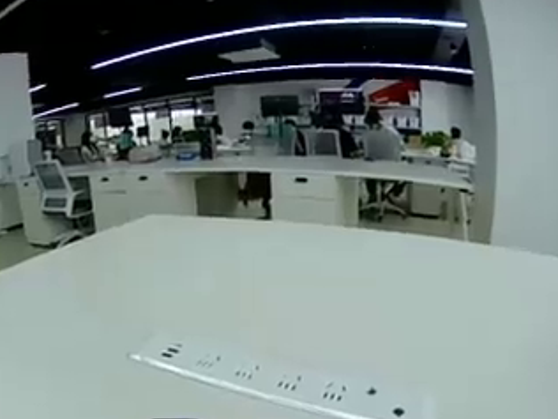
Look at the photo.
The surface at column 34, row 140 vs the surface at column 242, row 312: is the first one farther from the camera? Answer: yes
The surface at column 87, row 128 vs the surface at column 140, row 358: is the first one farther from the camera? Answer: yes
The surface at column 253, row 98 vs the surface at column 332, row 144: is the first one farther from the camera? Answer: yes
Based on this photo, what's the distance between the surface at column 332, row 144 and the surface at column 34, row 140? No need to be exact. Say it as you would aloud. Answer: eleven feet
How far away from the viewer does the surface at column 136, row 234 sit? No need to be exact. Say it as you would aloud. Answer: three feet
